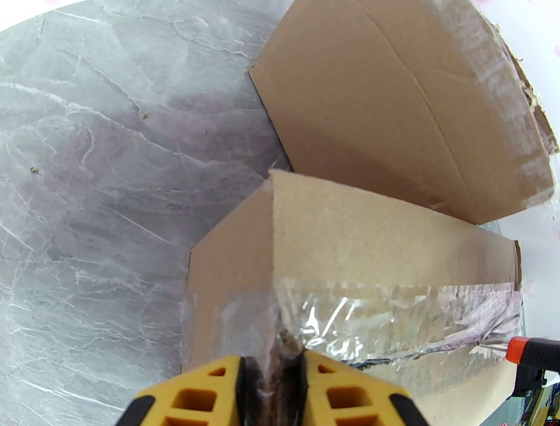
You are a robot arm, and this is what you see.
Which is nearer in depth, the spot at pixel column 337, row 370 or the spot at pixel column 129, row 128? the spot at pixel column 337, row 370
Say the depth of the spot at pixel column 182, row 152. about 248 millimeters
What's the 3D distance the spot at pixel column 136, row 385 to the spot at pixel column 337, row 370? about 187 millimeters
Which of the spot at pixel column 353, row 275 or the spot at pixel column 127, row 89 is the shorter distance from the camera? the spot at pixel column 353, row 275
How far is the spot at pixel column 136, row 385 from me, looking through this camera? about 183 millimeters
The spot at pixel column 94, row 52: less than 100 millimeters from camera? no
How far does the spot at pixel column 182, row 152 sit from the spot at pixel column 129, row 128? about 56 millimeters
